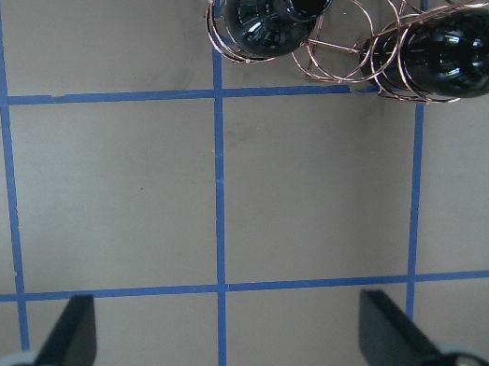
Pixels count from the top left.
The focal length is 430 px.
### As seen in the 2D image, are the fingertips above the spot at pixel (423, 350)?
Yes.

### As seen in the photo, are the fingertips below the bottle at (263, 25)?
Yes.

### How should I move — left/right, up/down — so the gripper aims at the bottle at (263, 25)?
4.0 cm to the right, 12.5 cm up.

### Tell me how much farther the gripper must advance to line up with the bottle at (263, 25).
Approx. 17.5 cm.

